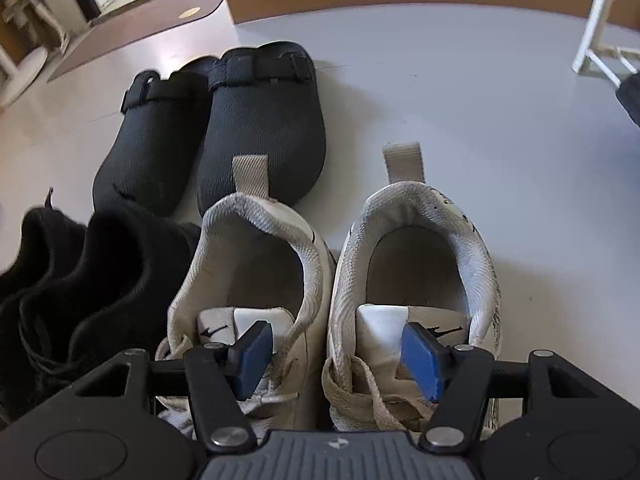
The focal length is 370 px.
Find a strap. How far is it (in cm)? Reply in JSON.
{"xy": [402, 157], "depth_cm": 18.7}
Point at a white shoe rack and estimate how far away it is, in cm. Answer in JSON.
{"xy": [591, 53], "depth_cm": 35.5}
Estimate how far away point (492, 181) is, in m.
0.32
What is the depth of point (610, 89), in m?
0.37
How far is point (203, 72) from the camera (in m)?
0.43
